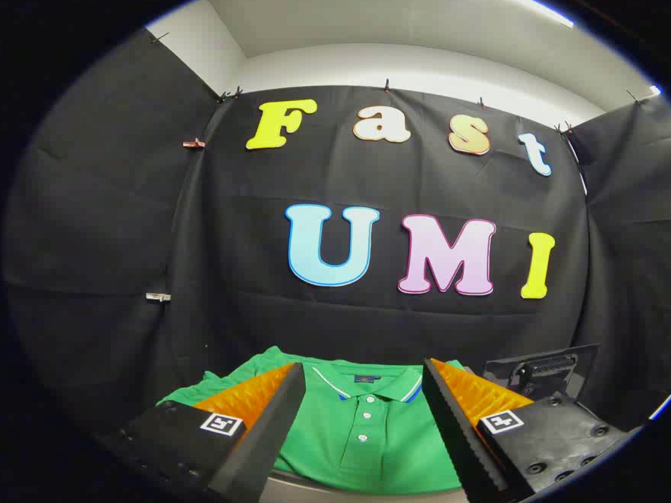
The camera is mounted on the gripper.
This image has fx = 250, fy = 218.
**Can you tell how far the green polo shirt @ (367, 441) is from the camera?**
17.4 centimetres

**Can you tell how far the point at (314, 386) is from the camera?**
28.3 centimetres

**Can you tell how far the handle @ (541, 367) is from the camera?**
31.0 centimetres

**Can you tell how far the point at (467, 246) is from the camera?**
82.6 centimetres

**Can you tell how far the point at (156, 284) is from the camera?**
82.7 centimetres

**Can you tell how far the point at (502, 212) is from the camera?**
82.2 centimetres

